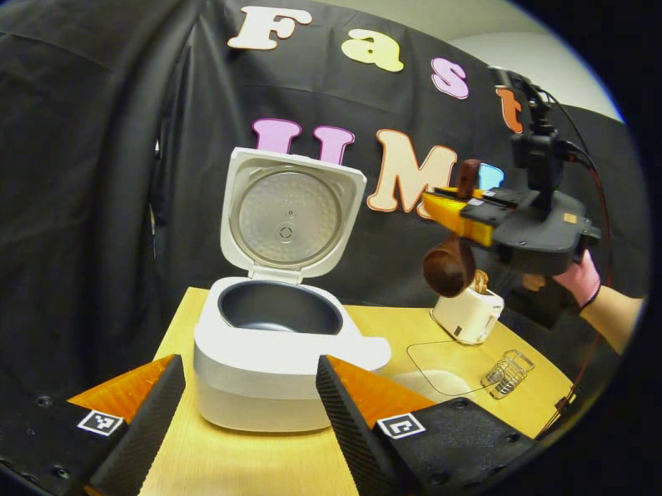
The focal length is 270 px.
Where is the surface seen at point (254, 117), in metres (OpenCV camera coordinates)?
(-0.207, -0.454, 0.698)

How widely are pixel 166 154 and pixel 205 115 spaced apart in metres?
0.18

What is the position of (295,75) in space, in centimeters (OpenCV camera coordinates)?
(-6.6, -61.0, 66.8)

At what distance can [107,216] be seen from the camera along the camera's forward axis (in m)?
0.44

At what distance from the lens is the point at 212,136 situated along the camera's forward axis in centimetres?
64.8

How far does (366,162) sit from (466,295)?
531 mm

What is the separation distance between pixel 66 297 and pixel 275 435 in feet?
1.51

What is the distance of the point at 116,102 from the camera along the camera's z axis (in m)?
0.34

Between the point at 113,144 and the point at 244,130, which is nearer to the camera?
the point at 113,144

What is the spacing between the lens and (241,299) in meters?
0.42

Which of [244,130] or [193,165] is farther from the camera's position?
[244,130]

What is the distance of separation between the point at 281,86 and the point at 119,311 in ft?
2.90

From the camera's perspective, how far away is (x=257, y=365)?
0.21m

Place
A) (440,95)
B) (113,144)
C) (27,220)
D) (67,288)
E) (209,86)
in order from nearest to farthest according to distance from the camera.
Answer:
(27,220) < (67,288) < (113,144) < (209,86) < (440,95)

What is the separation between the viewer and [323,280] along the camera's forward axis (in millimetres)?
874

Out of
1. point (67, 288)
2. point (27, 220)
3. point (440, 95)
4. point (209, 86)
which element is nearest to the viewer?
point (27, 220)

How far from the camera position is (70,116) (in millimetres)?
229

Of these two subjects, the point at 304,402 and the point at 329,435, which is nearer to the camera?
the point at 304,402

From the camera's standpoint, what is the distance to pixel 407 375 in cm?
49.6

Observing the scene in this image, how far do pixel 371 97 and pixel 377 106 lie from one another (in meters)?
0.04

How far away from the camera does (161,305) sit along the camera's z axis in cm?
67.7

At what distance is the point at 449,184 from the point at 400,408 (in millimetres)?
928

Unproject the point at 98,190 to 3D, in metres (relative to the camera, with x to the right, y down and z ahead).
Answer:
(-0.473, -0.141, 0.386)
